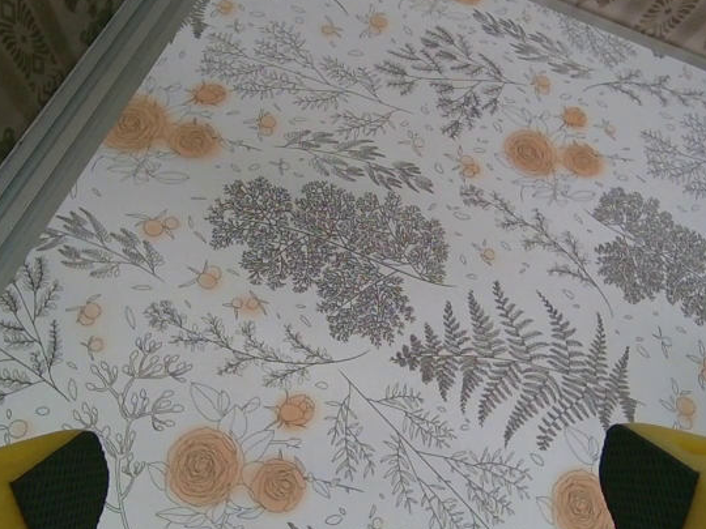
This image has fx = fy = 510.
1. Please tell me the depth of the surface at (433, 160) as seen from the camera. Report lengths in centimeters. Digits only.
36.3
2. what is distance between the surface at (702, 393) and the surface at (433, 160)
Report lengths in centimeters. Digits only.
23.5
3. Tell me the distance from the viewpoint to the surface at (702, 393). Report lengths in centimeters. Digits only.
33.3
4. Tell me the distance between the camera and the surface at (399, 427). Report lengths in centimeters. Digits only.
29.3
5. Distance, the surface at (46, 217) to the surface at (702, 93) (centimeters)? Digits only.
51.3
6. How far back from the lens is the surface at (493, 4) (centimeters)? Digits only.
43.1
7. what depth is the surface at (702, 93) at
Report lengths in centimeters. Digits only.
43.4
